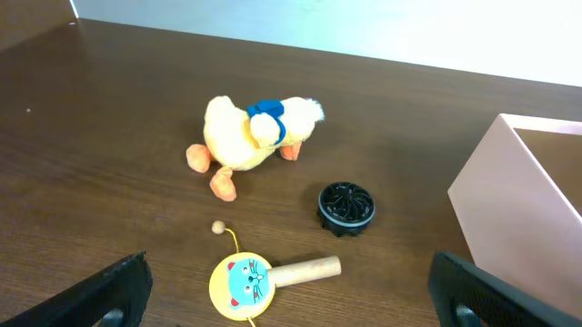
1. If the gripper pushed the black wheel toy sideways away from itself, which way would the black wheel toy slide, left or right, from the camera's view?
right
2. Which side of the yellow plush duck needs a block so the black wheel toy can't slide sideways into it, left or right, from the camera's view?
right
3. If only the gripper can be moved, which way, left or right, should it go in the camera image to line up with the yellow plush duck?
left
